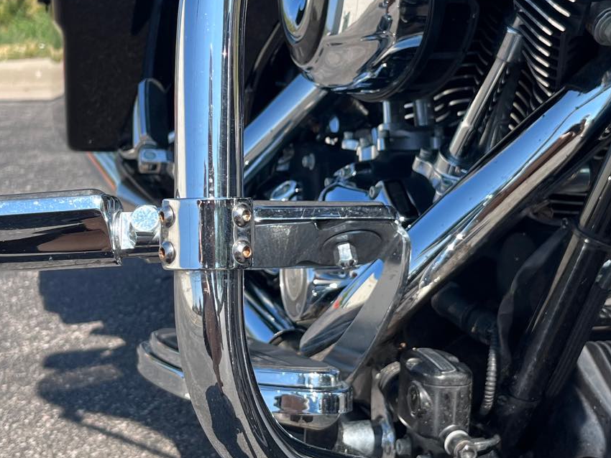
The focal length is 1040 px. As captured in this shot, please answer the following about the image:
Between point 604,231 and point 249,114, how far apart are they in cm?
90

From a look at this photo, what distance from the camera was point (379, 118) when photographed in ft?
5.54

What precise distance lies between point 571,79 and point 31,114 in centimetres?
616

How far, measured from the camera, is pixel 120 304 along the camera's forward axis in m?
3.17

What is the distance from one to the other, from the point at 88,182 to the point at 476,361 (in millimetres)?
3017

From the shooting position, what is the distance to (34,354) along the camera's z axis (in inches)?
111

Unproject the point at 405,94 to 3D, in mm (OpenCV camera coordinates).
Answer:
(135, -183, 1398)

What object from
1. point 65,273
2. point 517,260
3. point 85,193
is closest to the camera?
point 85,193

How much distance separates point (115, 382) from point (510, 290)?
1.55 m

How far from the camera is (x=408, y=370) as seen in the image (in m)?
1.27

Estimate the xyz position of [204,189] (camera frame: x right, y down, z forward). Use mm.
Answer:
(-87, -35, 892)

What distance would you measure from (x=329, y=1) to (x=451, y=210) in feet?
0.97

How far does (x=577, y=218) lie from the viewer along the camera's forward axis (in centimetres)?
121

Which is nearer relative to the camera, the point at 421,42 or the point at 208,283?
the point at 208,283

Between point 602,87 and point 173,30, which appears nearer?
point 602,87

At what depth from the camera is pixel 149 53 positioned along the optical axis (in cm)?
207

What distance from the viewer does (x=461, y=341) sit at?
145 centimetres

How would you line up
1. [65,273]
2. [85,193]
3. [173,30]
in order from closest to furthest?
[85,193], [173,30], [65,273]

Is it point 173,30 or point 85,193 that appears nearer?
point 85,193

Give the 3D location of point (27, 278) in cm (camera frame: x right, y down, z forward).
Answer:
(-93, 17, 346)

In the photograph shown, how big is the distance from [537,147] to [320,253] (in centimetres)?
37

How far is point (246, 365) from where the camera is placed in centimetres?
97

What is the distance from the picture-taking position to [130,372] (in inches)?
106
